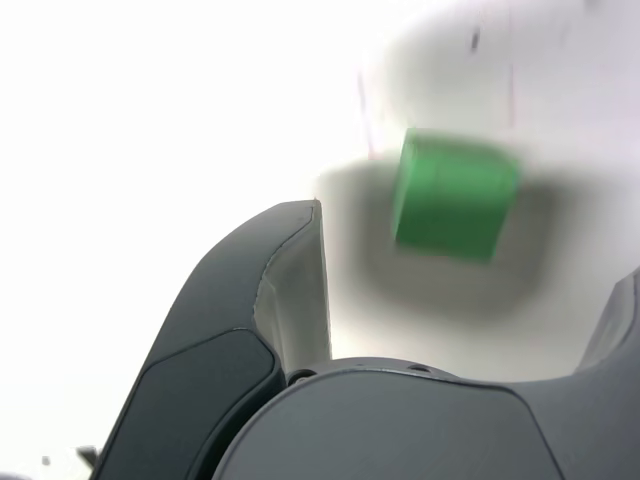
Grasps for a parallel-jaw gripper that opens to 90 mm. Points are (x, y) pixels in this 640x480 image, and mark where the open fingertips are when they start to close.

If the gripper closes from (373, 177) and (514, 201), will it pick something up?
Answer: Yes

